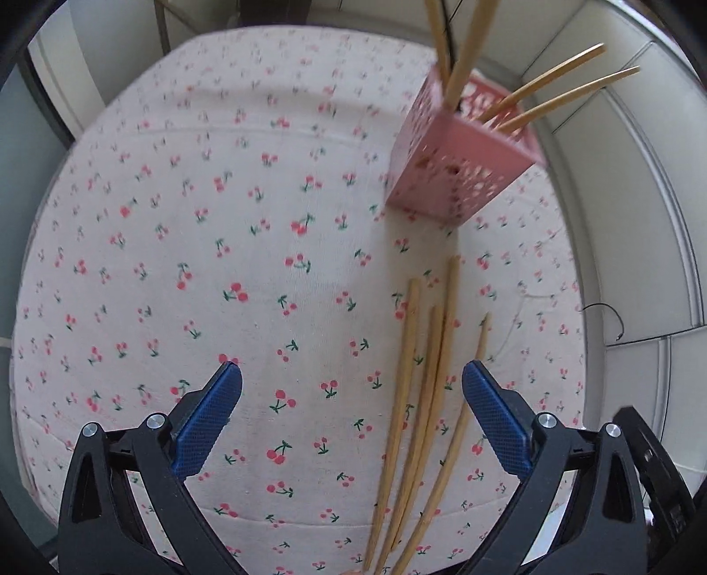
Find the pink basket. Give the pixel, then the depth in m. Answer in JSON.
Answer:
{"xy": [459, 163], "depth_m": 0.145}

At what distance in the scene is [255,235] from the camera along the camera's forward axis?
0.180 meters

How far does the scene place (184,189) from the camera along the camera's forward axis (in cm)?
17.5

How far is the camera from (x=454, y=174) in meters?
0.156

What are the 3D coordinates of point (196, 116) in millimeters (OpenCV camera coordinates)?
(-151, -166, 192)

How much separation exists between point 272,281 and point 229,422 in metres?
0.098

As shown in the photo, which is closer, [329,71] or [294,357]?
[294,357]

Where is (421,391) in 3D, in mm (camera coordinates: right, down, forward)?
(48, 71, 177)

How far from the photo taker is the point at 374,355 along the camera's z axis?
0.178 metres

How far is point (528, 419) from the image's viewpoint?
0.216 ft

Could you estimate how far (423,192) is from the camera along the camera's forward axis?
0.601 feet

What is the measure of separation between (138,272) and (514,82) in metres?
1.432

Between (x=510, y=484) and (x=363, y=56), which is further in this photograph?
(x=363, y=56)

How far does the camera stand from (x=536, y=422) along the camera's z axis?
0.062 meters

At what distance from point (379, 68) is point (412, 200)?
0.684 ft

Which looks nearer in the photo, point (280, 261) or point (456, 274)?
point (280, 261)

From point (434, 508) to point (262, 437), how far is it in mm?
143

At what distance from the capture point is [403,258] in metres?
0.200

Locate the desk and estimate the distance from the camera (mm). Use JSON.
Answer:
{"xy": [176, 220], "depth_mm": 168}
